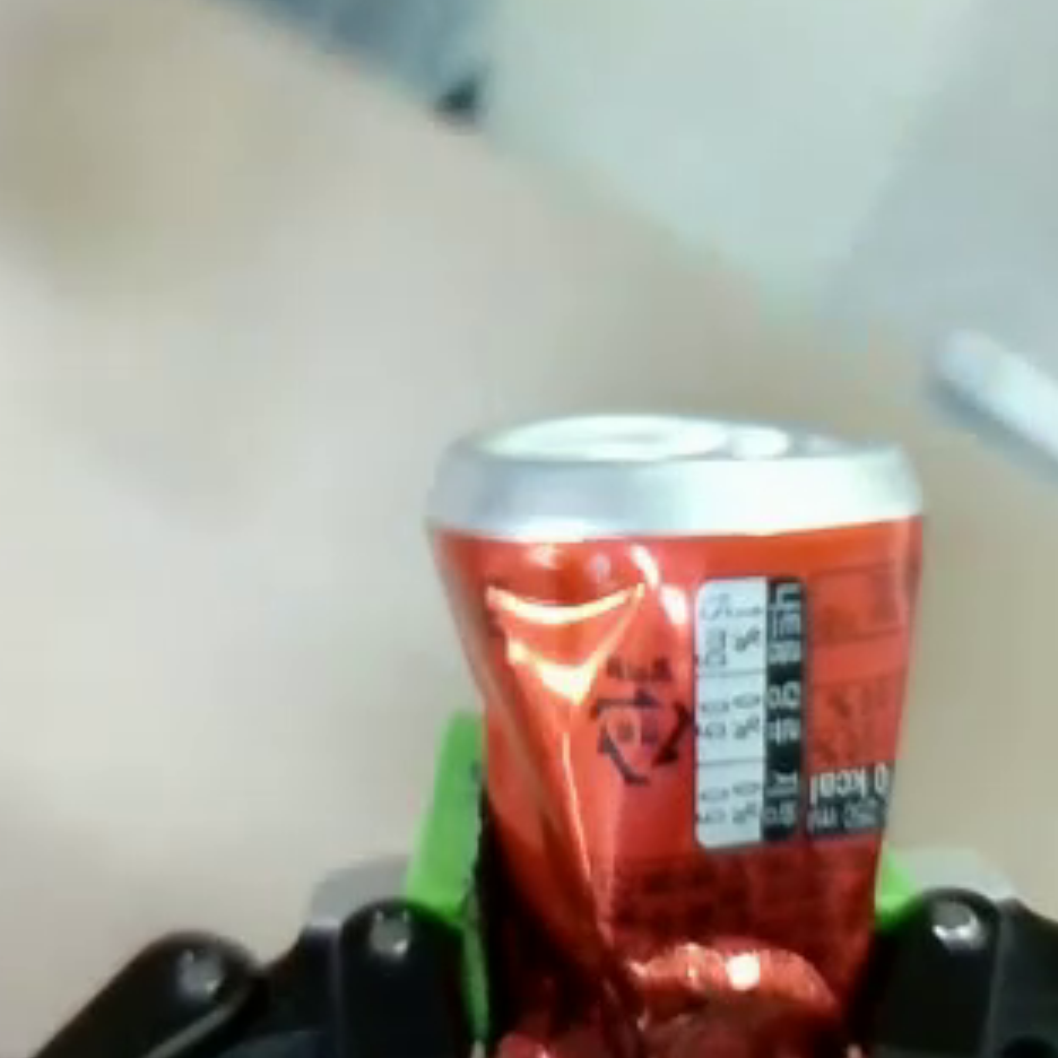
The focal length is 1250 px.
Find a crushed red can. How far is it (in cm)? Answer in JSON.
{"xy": [683, 588], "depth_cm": 10.0}
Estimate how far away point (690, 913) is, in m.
0.102
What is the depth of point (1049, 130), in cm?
109.0
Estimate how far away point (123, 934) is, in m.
0.249
